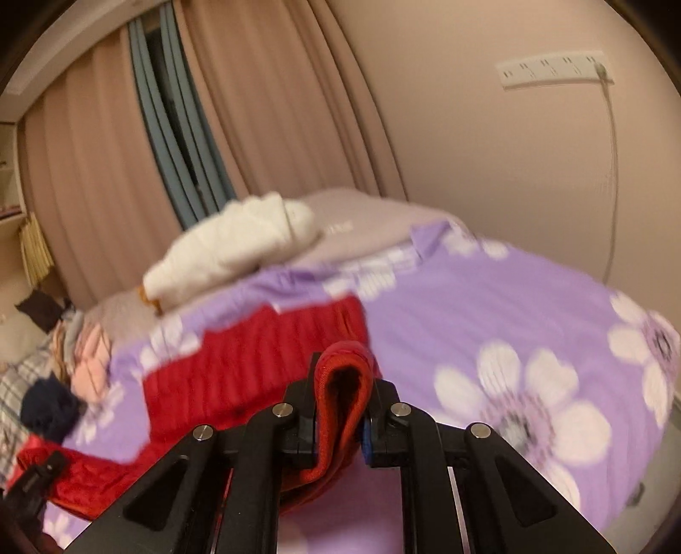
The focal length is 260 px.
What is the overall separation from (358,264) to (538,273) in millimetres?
387

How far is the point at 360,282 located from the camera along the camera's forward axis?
0.541 m

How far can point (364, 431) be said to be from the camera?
0.252ft

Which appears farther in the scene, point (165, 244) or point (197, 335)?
point (165, 244)

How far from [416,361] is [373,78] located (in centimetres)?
137.4

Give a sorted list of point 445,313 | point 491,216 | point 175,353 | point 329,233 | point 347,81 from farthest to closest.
point 347,81, point 491,216, point 329,233, point 175,353, point 445,313

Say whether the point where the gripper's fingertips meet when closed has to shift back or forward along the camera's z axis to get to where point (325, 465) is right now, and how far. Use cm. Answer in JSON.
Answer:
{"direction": "back", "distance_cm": 6.1}

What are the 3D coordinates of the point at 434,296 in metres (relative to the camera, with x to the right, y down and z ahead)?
(0.157, 0.001, 0.426)

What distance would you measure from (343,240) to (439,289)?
296mm

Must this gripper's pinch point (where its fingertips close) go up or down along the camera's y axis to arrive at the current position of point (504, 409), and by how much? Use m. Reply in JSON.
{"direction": "down", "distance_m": 0.083}

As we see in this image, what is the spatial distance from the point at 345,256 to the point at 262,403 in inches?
15.51

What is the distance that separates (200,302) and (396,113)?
1180 mm

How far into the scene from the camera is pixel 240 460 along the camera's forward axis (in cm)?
5.4

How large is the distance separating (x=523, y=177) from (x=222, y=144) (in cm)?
125.4

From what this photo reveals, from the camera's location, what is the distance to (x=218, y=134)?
0.980 m

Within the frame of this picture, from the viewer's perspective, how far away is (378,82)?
98.9cm

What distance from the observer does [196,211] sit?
1.125 m

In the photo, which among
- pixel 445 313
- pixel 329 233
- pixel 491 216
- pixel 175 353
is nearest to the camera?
pixel 445 313

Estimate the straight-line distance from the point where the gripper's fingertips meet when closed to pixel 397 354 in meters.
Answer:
0.232

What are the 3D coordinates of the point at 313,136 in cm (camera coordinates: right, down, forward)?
(-13.8, -78.5, 112.4)

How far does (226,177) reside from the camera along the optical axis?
1101 mm

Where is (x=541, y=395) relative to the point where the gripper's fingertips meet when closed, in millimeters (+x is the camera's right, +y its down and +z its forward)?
(216, 71, 81)

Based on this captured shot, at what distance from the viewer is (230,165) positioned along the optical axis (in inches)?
41.98

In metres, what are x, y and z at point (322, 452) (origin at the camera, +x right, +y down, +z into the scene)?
(-0.006, 0.047, 0.069)

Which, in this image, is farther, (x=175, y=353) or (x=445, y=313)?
(x=175, y=353)

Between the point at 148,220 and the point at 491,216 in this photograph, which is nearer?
the point at 491,216

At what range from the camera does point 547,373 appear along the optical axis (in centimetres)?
22.6
